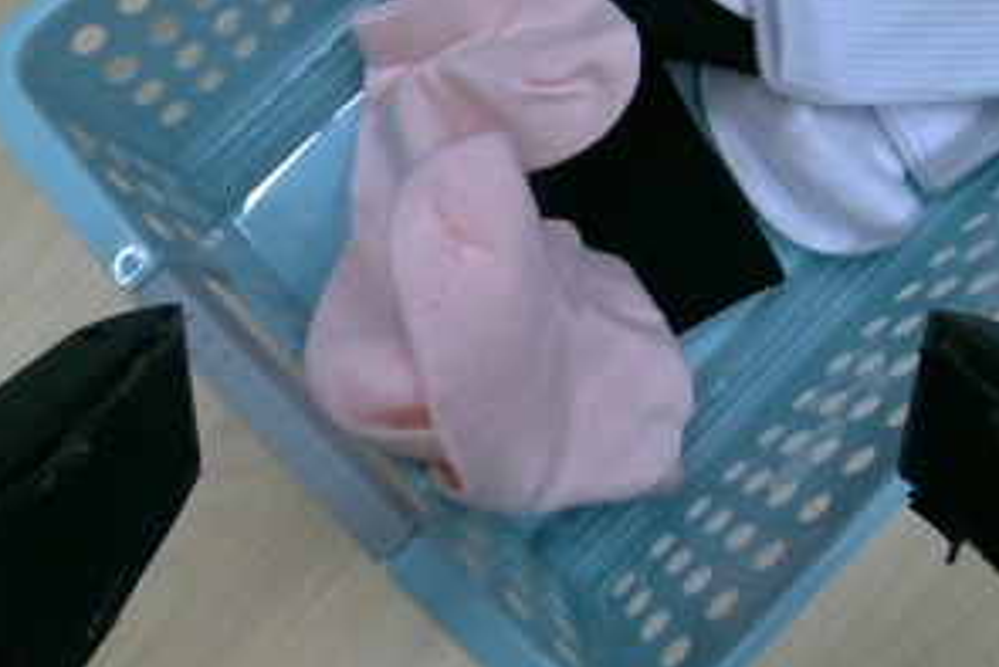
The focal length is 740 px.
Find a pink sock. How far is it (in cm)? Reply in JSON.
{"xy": [557, 387], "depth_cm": 18.9}
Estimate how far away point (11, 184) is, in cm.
24.5
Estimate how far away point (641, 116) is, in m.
0.238
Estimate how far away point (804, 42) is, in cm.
21.2
